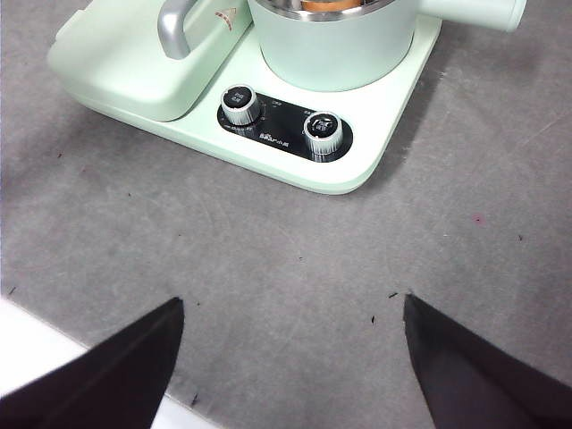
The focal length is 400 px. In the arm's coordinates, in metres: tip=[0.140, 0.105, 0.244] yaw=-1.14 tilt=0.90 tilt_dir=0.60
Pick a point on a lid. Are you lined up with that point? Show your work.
Lid: at (108, 57)
Going straight down, the gripper lands at: (347, 390)
Gap right in the image ≈ -0.207 m
Gap up in the image ≈ 0.285 m
Image right, in the arm's axes = (cos(yaw), sin(yaw)) = (cos(-1.14), sin(-1.14)) = (0.418, -0.909)
Image up, in the arm's axes = (-sin(yaw), cos(yaw)) = (0.909, 0.418)
Move = gap right · image right + gap up · image up = -0.207 · (0.418, -0.909) + 0.285 · (0.909, 0.418) = (0.173, 0.307) m
Goal = tip + move = (0.140, 0.105) + (0.173, 0.307) = (0.313, 0.412) m
Length of the move = √(0.173² + 0.307²) = 0.352 m
Lined up (within 0.02 m)? 0.352 ≥ 0.02, so no
